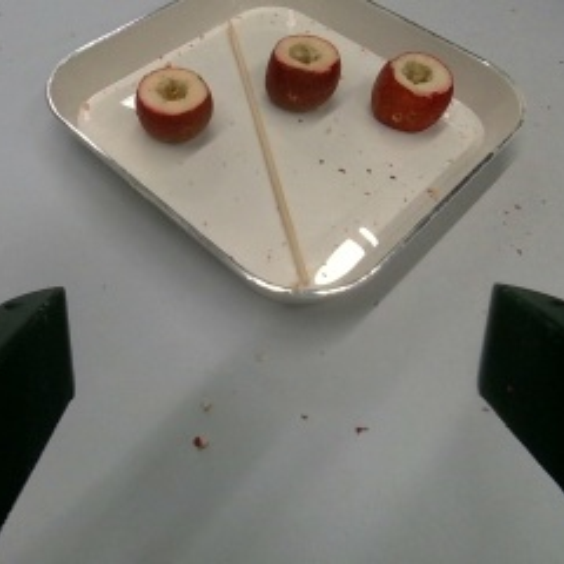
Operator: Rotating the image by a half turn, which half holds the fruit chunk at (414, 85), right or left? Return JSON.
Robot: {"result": "left"}
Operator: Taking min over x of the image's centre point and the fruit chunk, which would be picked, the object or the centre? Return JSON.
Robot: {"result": "the centre"}
